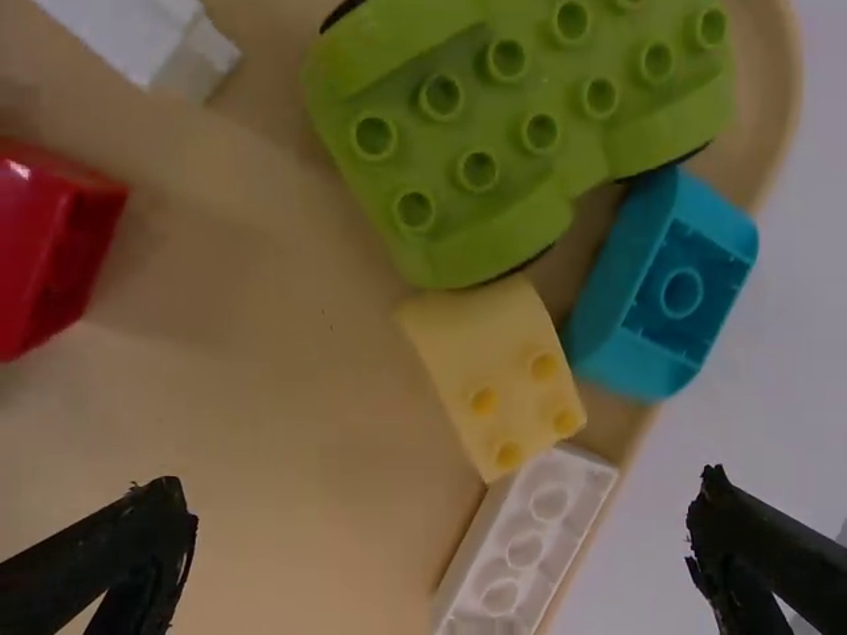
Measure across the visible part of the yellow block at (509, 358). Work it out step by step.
Real size ≈ 3.2 cm
Edge pixels: (438, 396), (556, 334)
Size in pixels = √((556 − 438)² + (396 − 334)²) = 133 px
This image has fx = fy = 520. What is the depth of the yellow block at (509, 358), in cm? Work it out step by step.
Distance from the camera = focal length × real size / size in pixels = 520 × 3.2 / 133 = 12.5 cm
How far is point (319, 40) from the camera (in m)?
0.096
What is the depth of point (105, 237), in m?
0.107
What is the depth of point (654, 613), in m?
0.193
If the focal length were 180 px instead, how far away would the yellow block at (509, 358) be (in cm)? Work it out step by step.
Distance from the camera = focal length × real size / size in pixels = 180 × 3.2 / 133 = 4.3 cm
